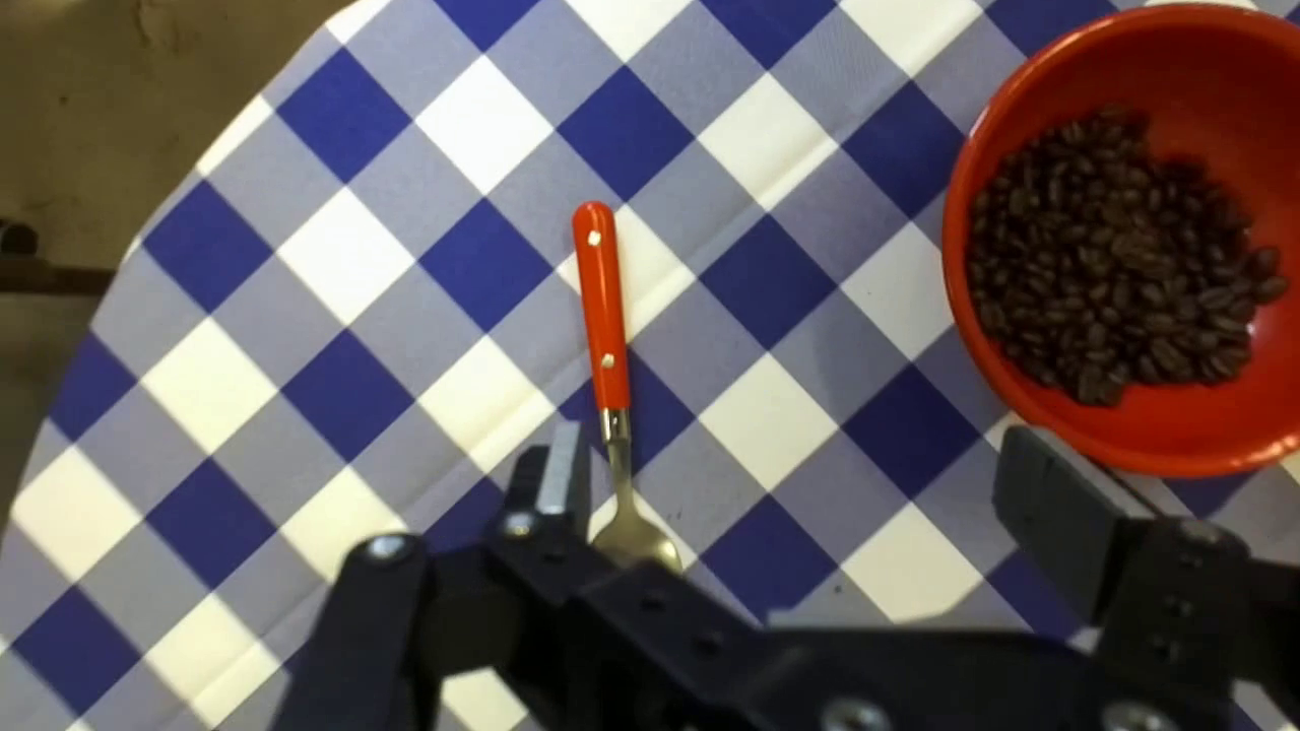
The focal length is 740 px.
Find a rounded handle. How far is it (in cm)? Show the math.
Location: (593, 216)
Endpoints: (590, 202), (616, 408)
Span in pixels = sqrt((616 - 590)^2 + (408 - 202)^2) = 208 px
Real span: about 8.4 cm
Depth = focal length * real span / span in pixels = 740 * 8.4 / 208 = 29.9 cm
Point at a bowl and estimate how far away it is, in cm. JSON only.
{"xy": [1193, 62], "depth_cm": 27.3}
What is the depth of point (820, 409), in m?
0.31
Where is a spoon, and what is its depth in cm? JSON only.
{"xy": [630, 539], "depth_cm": 31.4}
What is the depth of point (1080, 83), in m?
0.28
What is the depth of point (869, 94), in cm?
30.8
